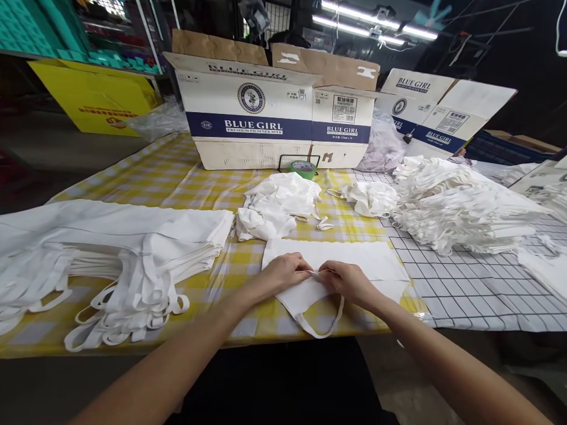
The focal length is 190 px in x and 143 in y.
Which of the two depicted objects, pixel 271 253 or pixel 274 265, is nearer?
pixel 274 265

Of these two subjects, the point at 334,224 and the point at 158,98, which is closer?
the point at 334,224

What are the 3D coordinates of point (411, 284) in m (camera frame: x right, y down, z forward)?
(0.276, 0.210, 0.372)

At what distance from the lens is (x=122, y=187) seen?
0.567 meters

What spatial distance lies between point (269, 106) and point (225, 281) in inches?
24.74

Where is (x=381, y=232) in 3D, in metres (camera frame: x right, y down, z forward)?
(0.279, 0.075, 0.495)

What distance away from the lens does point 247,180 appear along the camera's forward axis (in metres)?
0.645

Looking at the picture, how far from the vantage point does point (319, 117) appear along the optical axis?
1.981ft

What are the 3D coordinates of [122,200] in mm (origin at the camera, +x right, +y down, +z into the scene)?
(-386, -41, 525)

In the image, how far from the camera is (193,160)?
28.91 inches

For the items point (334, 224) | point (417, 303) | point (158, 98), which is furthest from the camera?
point (158, 98)

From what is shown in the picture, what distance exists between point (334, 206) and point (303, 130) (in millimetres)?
357

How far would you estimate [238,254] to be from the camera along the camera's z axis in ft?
1.346

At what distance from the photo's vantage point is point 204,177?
63.5 centimetres

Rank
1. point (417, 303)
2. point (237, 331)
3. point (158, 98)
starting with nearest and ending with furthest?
point (237, 331), point (417, 303), point (158, 98)

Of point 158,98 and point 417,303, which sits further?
point 158,98

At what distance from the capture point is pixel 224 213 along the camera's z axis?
451mm

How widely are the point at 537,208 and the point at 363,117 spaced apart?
0.612 m

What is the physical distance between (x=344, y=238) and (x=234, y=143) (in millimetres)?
508

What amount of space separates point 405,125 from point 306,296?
3.861ft

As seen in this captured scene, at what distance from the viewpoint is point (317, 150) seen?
670mm

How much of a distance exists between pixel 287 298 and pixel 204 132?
61.3 centimetres

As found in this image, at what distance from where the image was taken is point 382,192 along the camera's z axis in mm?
516
